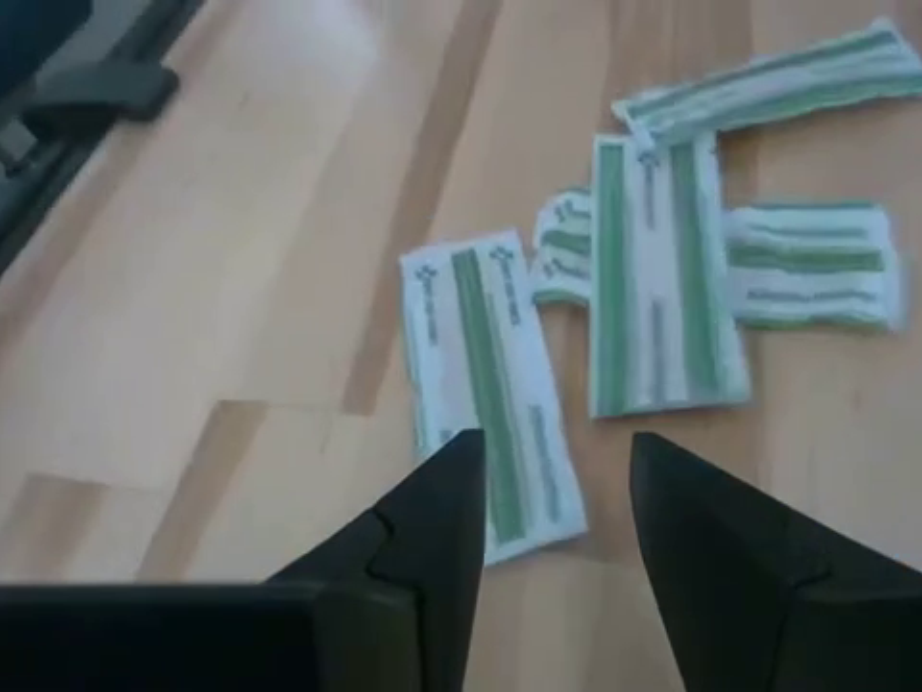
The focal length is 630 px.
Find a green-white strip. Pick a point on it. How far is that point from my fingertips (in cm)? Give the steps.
Where the fingertips would meet: at (560, 453), depth ~ 10.9 cm
Green-white strip: at (865, 66), depth ~ 18.2 cm
Ahead = object depth - fingertip depth = 18.2 - 10.9 = 7.3 cm
Right of the fingertips ~ 9.7 cm
Down from the fingertips ~ -10.1 cm
Total distance = sqrt(ahead**2 + right**2 + down**2) = sqrt(7.3**2 + 9.7**2 + (-10.1)**2) = 15.8 cm
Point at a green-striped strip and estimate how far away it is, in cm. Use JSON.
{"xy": [485, 356], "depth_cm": 15.5}
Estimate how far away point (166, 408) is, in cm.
16.4
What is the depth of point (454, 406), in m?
0.149
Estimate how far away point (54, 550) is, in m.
0.147
